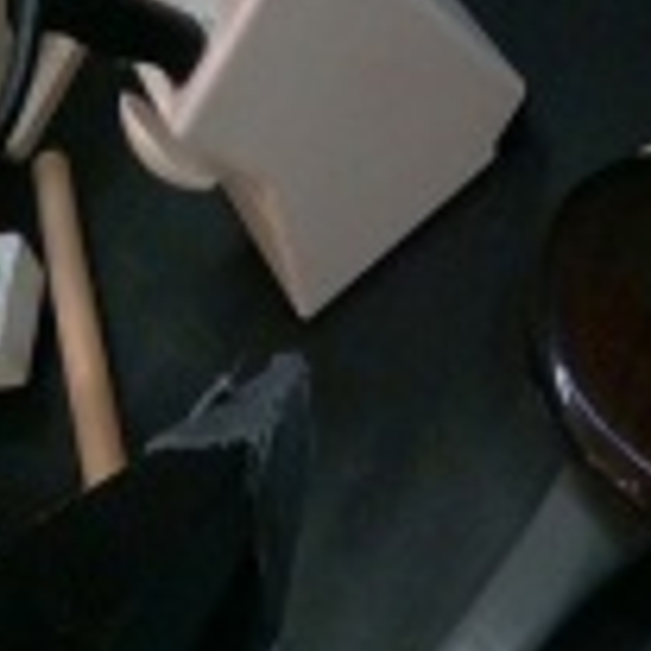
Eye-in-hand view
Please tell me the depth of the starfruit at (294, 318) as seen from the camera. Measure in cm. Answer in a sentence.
I'd need a view that shows the starfruit, and this one doesn't.
Point to a white block.
(319, 66)
Which one is more in the foreground, pixel (312, 34) or pixel (66, 609)? Tell me briefly.
It looks like pixel (66, 609) is nearer.
